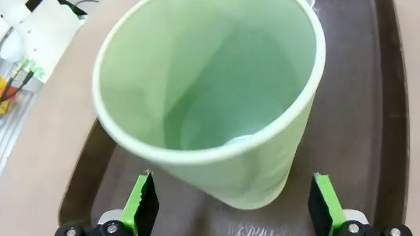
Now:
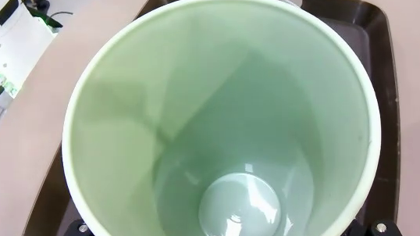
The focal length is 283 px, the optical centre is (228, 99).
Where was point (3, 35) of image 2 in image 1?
[33, 21]
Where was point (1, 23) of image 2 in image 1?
[32, 10]
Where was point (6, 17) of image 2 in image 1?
[36, 4]
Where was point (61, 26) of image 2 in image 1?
[85, 13]
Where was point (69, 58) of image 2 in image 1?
[103, 34]
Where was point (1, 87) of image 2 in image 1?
[31, 73]
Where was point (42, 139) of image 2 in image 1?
[82, 105]
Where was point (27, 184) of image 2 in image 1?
[68, 146]
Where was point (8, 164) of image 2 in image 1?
[48, 131]
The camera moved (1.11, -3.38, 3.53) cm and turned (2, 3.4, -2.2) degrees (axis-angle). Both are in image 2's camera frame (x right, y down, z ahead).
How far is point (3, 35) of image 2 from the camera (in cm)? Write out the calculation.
Match in image 1: (33, 21)
Lens distortion: too large to triangulate
Estimated depth ≈ 38.8 cm
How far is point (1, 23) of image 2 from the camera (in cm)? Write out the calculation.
Match in image 1: (32, 10)
Lens distortion: too large to triangulate
Estimated depth ≈ 37.3 cm
